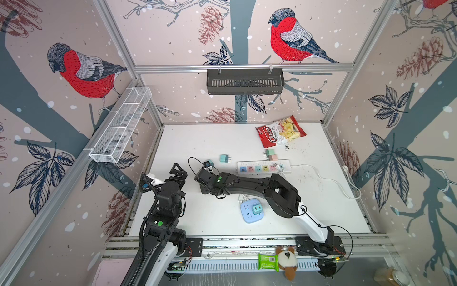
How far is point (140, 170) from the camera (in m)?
1.048
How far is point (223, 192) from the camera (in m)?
0.683
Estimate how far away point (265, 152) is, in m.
1.073
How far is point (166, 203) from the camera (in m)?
0.546
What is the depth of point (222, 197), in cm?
77.9
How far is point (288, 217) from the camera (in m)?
0.549
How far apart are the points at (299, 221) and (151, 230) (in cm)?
47.7
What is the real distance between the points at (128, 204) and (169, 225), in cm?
53.3
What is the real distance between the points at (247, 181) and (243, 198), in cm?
29.9
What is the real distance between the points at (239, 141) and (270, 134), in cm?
20.8
